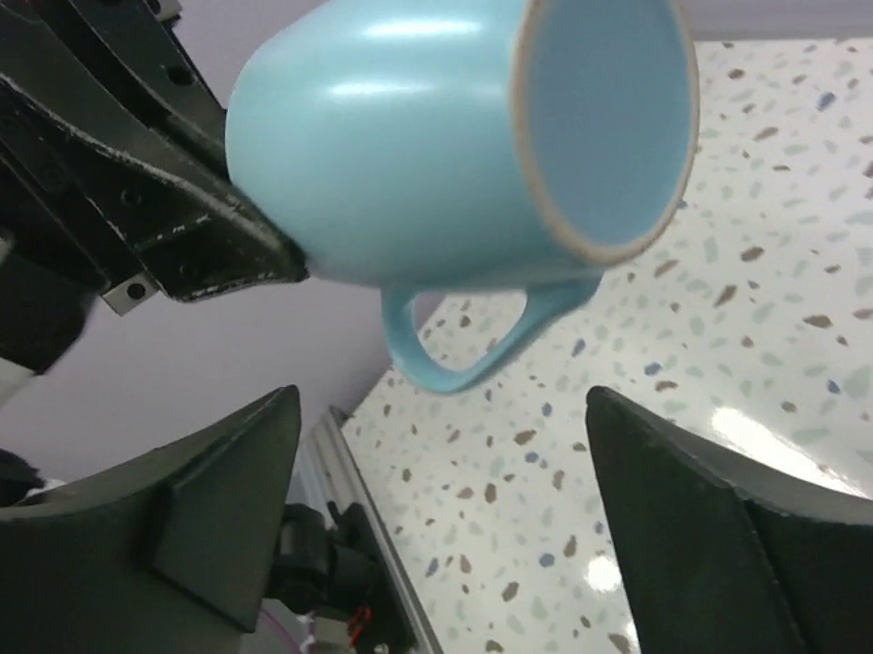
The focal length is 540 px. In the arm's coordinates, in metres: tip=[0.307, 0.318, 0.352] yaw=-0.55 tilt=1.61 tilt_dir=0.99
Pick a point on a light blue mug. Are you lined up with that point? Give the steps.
Light blue mug: pixel (450, 146)
Spot straight below the gripper: (792, 634)
Error right in the picture: about 0.051 m, after correcting for the viewing angle (in raw pixels, the point is left of the landing spot)
Error up in the picture: about 0.002 m
Picture right, in the arm's axes = (cos(yaw), sin(yaw)) = (cos(-0.55), sin(-0.55)) = (0.853, -0.523)
Picture up, in the arm's axes = (-sin(yaw), cos(yaw)) = (0.523, 0.853)
Move = error right * picture right + error up * picture up = 0.051 * (0.853, -0.523) + 0.002 * (0.523, 0.853) = (0.045, -0.025) m
New position = tip + move = (0.307, 0.318) + (0.045, -0.025) = (0.352, 0.293) m
Distance to move = sqrt(0.045^2 + (-0.025)^2) = 0.051 m
Lined up (within 0.02 m)? 0.051 >= 0.02, so no
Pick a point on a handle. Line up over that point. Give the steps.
Handle: pixel (550, 300)
Spot straight below the gripper: (792, 634)
Error right in the picture: about 0.042 m, after correcting for the viewing angle (in raw pixels, the point is left of the landing spot)
Error up in the picture: about 0.004 m
Picture right, in the arm's axes = (cos(yaw), sin(yaw)) = (cos(-0.55), sin(-0.55)) = (0.853, -0.523)
Picture up, in the arm's axes = (-sin(yaw), cos(yaw)) = (0.523, 0.853)
Move = error right * picture right + error up * picture up = 0.042 * (0.853, -0.523) + 0.004 * (0.523, 0.853) = (0.038, -0.019) m
New position = tip + move = (0.307, 0.318) + (0.038, -0.019) = (0.345, 0.299) m
Distance to move = sqrt(0.038^2 + (-0.019)^2) = 0.042 m
Lined up to begin with (within 0.02 m)? 0.042 >= 0.02, so no
